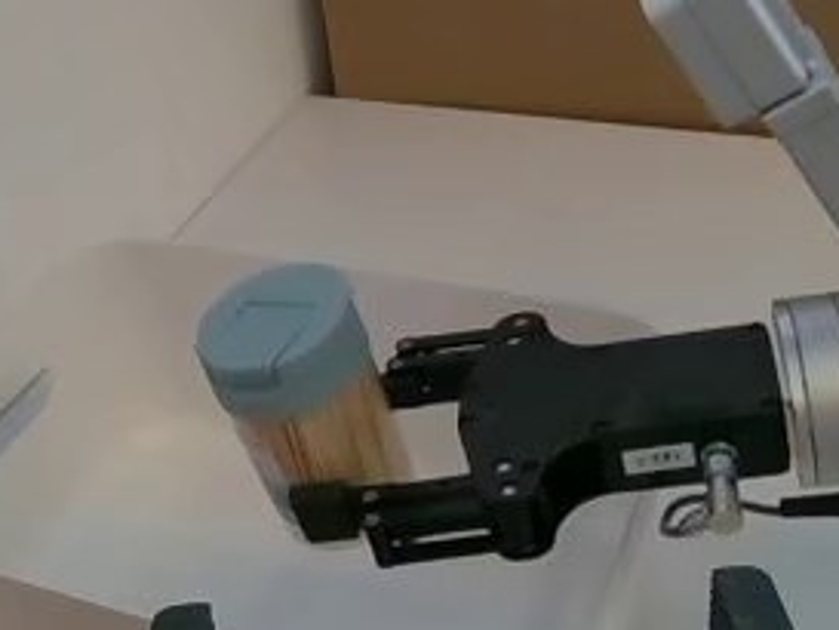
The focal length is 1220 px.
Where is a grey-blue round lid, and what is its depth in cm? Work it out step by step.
Position in the image: (281, 339)
Opposite edges: (205, 368), (357, 317)
Apparent size = √((357 − 205)² + (368 − 317)²) = 160 px
Real size ≈ 4.8 cm
Distance = focal length × real size ÷ apparent size = 1220 × 4.8 ÷ 160 = 36.6 cm
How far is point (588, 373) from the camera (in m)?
0.375
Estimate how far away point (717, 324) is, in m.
0.678
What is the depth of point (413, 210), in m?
0.810
